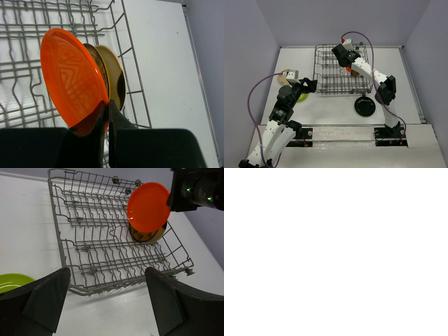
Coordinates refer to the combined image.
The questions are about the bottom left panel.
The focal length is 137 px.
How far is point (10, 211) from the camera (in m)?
0.418
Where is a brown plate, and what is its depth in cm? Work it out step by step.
Position in the image: (148, 236)
Endpoints: (130, 234), (165, 231)
Apparent span = sqrt((165 - 130)^2 + (234 - 231)^2) = 35 px
True span ≈ 13.5 cm
Depth = focal length * true span / apparent span = 137 * 13.5 / 35 = 52.8 cm
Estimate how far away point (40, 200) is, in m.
0.484
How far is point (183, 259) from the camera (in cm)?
60.9
